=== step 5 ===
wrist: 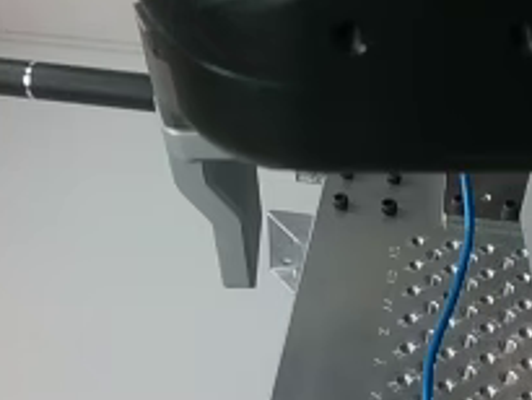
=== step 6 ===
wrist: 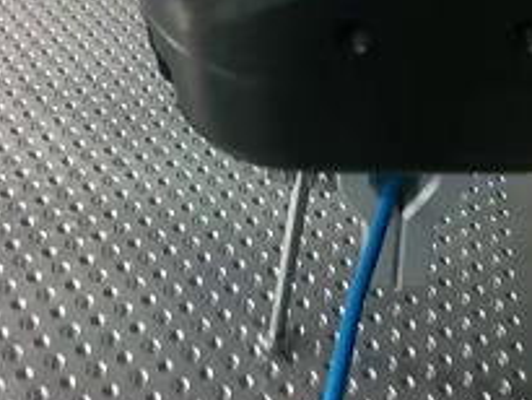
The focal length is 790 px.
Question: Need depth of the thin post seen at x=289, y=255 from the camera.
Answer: 0.37 m

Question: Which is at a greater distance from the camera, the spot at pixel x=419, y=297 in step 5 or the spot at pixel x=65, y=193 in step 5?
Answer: the spot at pixel x=65, y=193 in step 5

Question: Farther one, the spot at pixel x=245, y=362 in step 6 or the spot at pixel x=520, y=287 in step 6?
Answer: the spot at pixel x=520, y=287 in step 6

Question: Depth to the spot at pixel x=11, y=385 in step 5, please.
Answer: 1.25 m

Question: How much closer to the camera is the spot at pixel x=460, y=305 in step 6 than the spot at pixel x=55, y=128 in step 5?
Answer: 1.30 m

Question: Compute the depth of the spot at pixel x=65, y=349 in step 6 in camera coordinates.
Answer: 0.39 m

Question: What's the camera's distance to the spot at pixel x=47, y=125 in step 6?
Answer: 0.53 m

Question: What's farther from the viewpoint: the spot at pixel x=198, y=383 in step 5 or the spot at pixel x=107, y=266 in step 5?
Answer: the spot at pixel x=107, y=266 in step 5

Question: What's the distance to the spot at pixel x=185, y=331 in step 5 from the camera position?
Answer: 1.33 m

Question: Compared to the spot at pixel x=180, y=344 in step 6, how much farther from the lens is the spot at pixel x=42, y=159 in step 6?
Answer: 0.11 m

